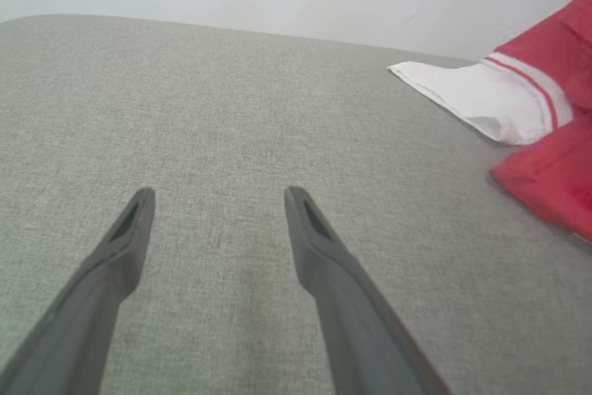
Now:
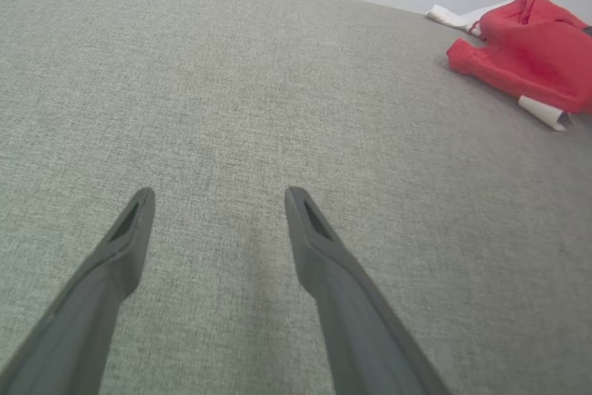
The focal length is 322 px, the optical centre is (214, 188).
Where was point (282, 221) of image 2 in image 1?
[292, 274]
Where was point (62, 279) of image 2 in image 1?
hidden
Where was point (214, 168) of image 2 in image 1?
[224, 226]
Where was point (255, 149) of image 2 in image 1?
[260, 204]
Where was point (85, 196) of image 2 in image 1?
hidden
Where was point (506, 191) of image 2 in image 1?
[499, 226]
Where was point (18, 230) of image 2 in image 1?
[48, 299]
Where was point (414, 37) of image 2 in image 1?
[399, 79]
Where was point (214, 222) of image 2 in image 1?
[228, 279]
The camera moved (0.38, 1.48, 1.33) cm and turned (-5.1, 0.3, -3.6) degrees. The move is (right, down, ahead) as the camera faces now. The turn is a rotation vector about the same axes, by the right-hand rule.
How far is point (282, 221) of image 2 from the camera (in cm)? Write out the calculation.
In image 1: (292, 274)
Lens distortion: small
Without the rotation = (292, 274) rotated by (5.1, -0.3, 3.6) degrees = (284, 248)
Parallax in y = 248 - 221 = 27 px
Pixels from centre = 248 - 188 = 60 px
Depth = (focal length * move down - pixels from centre * move ahead) / parallax = (322 * 1.48 - 60 * 1.33) / 27 = (476.56 - 79.8) / 27 = 396.76 / 27 = 14.7 cm
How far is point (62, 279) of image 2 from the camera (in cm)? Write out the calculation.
In image 1: hidden, so can't triangulate
Depth ~ 12.3 cm
